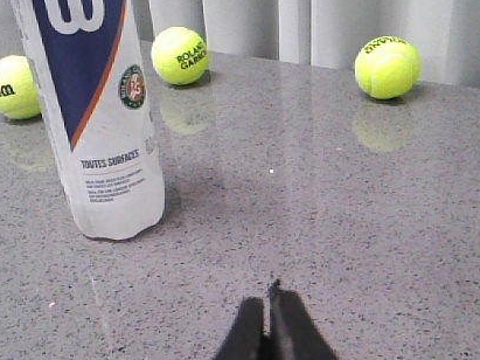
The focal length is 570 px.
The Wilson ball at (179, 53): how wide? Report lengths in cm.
6.8 centimetres
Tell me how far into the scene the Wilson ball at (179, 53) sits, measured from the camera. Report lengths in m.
0.674 metres
